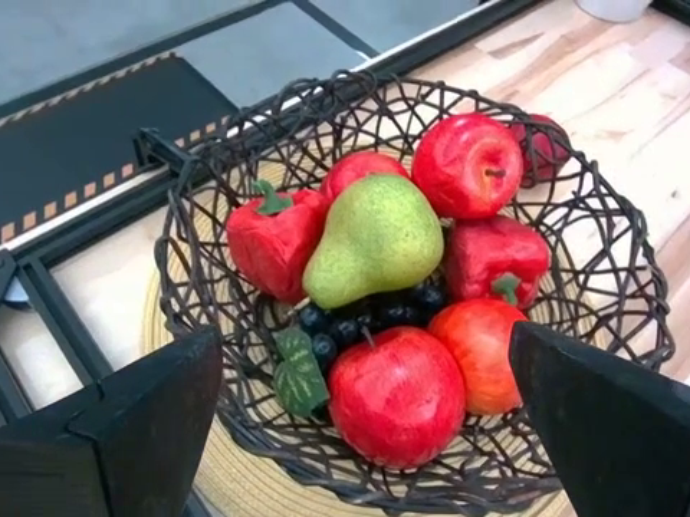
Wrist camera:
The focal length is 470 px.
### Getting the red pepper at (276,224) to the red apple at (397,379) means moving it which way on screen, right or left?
right

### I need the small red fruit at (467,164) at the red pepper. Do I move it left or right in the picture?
left

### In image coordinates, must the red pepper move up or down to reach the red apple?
down

